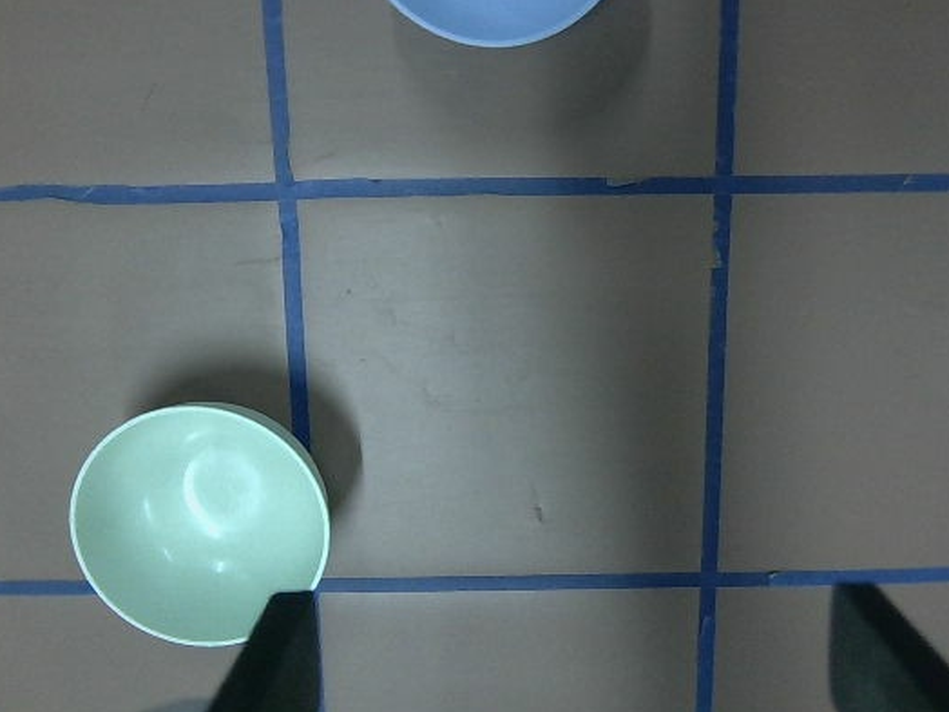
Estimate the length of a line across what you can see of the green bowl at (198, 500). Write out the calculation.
Real size ≈ 13.7 cm
Edge pixels: (100, 593), (299, 445)
Size in pixels = √((299 − 100)² + (593 − 445)²) = 248 px
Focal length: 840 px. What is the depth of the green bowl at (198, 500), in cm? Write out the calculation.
Distance = focal length × real size ÷ size in pixels = 840 × 13.7 ÷ 248 = 46.4 cm
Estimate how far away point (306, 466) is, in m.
0.437
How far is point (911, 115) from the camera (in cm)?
45.9
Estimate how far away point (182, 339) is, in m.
0.479
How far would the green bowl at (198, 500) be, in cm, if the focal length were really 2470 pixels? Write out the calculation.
Distance = focal length × real size ÷ size in pixels = 2470 × 13.7 ÷ 248 = 136.4 cm
